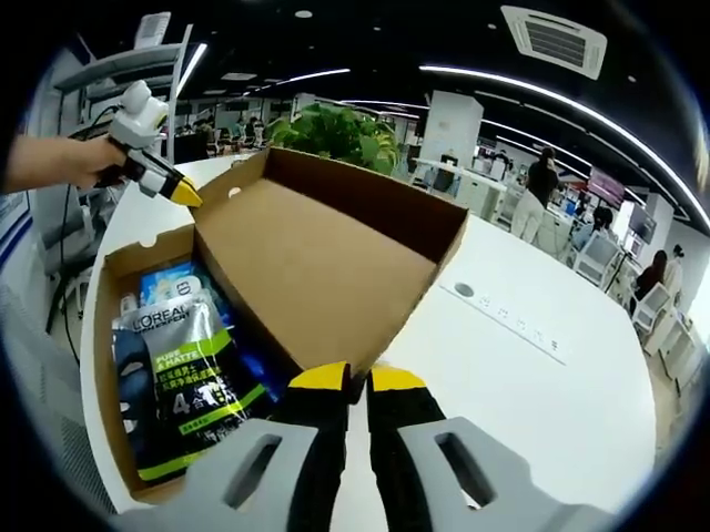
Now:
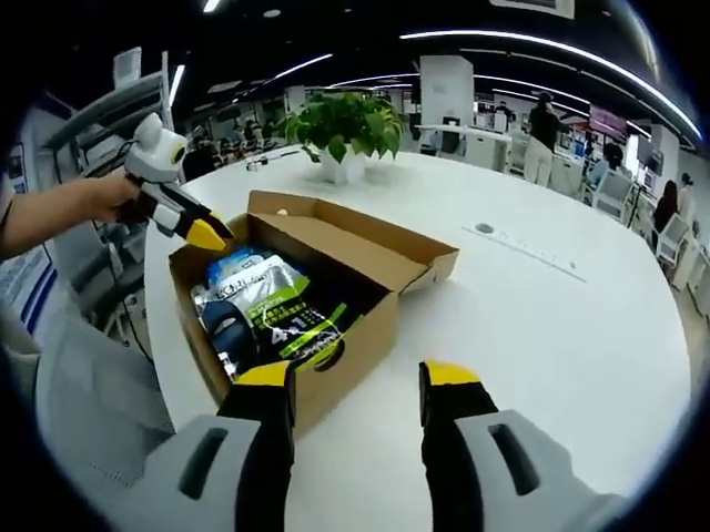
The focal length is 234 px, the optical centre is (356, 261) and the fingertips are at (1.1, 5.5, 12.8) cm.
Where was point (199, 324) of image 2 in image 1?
[110, 353]
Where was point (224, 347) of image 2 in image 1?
[127, 397]
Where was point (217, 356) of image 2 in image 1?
[119, 405]
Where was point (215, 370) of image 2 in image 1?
[112, 422]
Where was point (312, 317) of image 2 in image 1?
[222, 392]
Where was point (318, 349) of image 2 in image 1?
[222, 437]
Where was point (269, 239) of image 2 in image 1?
[207, 264]
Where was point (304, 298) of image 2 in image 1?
[219, 362]
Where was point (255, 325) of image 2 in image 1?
[160, 382]
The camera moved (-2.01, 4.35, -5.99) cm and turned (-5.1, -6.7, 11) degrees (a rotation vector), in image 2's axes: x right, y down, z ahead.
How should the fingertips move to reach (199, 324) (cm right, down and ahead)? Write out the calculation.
Match in image 1: (110, 353)
Lens distortion: too large to triangulate
Depth ≈ 20.1 cm
Right of the camera ≈ -16.6 cm
Down from the camera ≈ 6.6 cm
Offset = (right, down, depth) - fingertips = (-16.6, 6.6, 20.1) - (1.1, 5.5, 12.8) = (-17.7, 1.1, 7.3) cm
Between the fingers? no
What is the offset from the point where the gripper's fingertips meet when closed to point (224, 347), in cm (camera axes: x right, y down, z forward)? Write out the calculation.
Match in image 1: (127, 397)
Lens distortion: too large to triangulate
Depth ≈ 16.9 cm
Right of the camera ≈ -11.3 cm
Down from the camera ≈ 7.4 cm
Offset = (right, down, depth) - fingertips = (-11.3, 7.4, 16.9) - (1.1, 5.5, 12.8) = (-12.4, 1.9, 4.1) cm
Between the fingers? no
